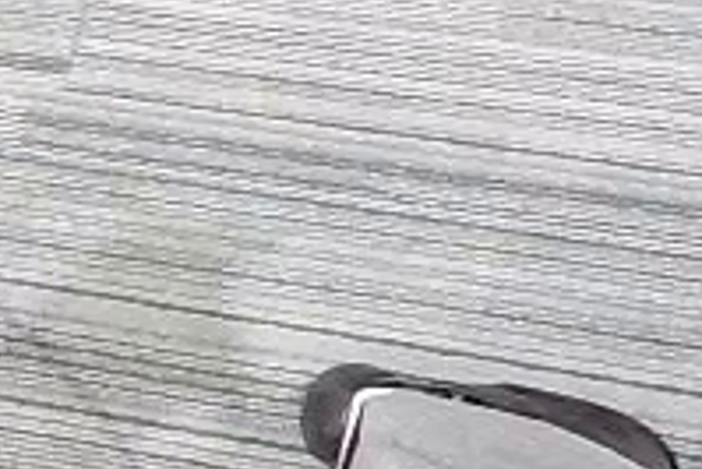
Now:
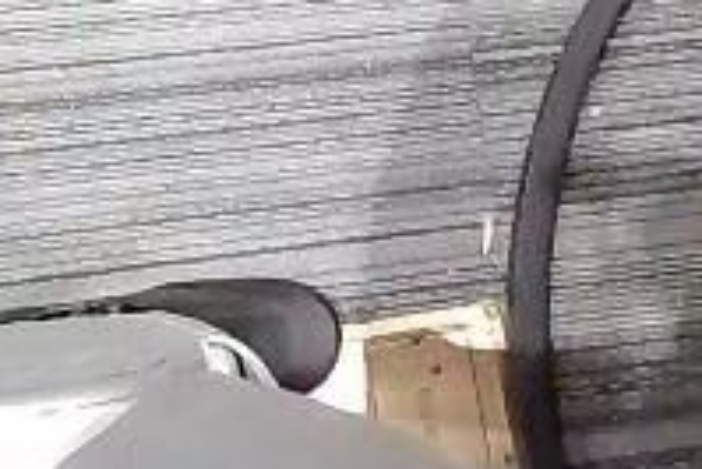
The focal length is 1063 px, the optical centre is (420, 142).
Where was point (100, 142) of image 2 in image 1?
[473, 224]
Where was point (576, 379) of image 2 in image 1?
out of view
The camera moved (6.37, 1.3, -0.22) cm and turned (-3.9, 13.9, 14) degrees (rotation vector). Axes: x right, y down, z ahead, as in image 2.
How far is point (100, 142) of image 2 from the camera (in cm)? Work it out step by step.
Same point in image 1: (473, 224)
Lens distortion: small
Corrected for the turn = (473, 224) rotated by (3.9, -13.9, -14) degrees = (225, 169)
Disparity in x = 225 − 100 = 125 px
Pixels from centre = 225 − 420 = -195 px
Depth = (focal length × move right − pixels from centre × move ahead) / disparity = (1063 × 6.37 − (-195) × (-0.22)) / 125 = (6771.31 − 42.9) / 125 = 6728.41 / 125 = 53.8 cm
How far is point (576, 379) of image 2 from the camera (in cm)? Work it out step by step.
Same point in image 1: out of view, so can't triangulate
Estimated depth ≈ 53.2 cm
